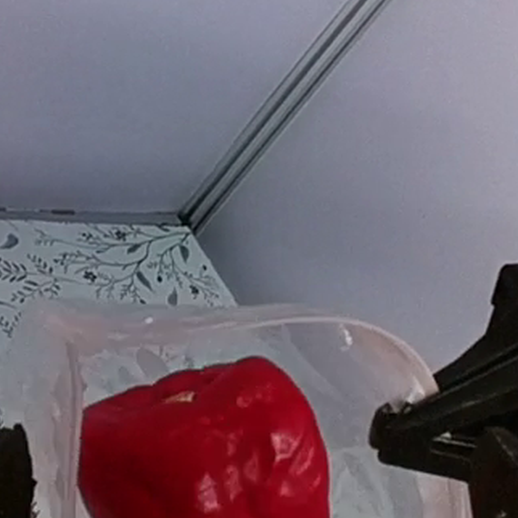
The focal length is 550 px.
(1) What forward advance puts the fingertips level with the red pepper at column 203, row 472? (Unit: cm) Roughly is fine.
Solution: Around 1cm forward.
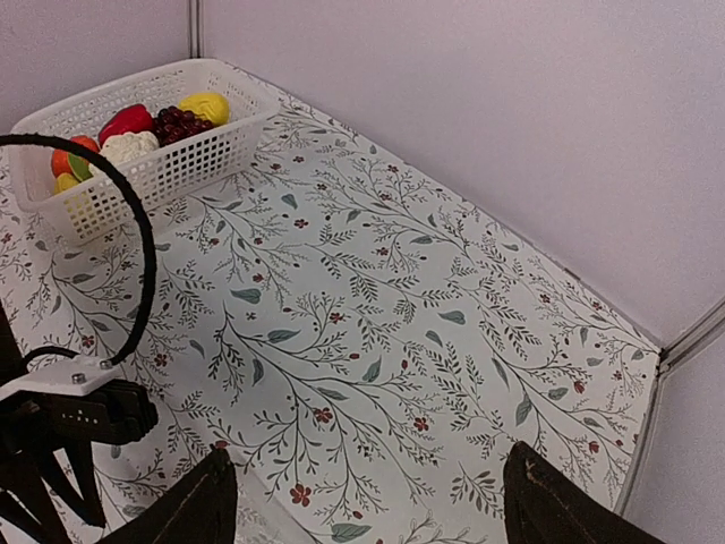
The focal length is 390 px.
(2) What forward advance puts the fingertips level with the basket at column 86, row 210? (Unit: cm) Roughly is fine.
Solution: Around 28cm forward.
